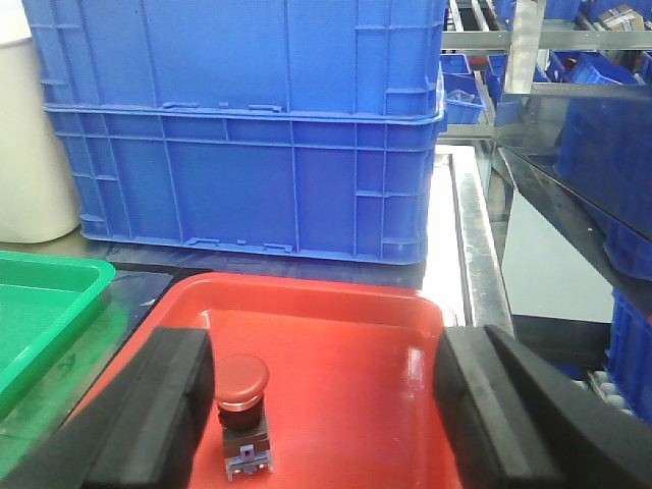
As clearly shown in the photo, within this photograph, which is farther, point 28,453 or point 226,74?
point 226,74

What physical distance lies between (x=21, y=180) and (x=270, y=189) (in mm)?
283

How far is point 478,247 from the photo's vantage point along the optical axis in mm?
548

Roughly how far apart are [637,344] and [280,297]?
574mm

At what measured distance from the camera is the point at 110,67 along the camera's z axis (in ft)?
1.675

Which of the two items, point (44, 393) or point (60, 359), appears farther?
point (60, 359)

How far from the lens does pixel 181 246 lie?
588 millimetres

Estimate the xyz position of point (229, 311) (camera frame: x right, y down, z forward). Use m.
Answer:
(-0.094, 0.079, 0.484)

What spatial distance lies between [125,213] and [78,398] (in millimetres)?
244

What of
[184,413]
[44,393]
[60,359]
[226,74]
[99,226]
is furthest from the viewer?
[99,226]

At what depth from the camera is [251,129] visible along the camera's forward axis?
1.670 ft

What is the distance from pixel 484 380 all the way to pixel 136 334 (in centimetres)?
37.7

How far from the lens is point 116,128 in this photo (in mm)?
537

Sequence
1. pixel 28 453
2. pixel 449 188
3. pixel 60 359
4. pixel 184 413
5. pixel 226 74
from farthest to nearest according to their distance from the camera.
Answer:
pixel 449 188 > pixel 226 74 > pixel 60 359 > pixel 28 453 > pixel 184 413

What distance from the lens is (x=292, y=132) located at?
0.500m

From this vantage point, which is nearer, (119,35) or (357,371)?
(357,371)

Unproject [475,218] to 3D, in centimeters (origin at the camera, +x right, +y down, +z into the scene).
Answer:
(17.7, -1.3, 60.9)

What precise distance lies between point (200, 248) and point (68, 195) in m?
0.179

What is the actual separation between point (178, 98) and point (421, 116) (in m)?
0.243

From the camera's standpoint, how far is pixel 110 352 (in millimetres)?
443

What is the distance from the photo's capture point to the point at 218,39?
47.6 cm

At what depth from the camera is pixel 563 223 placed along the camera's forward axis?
0.597 meters

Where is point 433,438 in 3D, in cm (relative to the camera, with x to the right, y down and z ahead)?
(7.2, 14.3, 34.7)
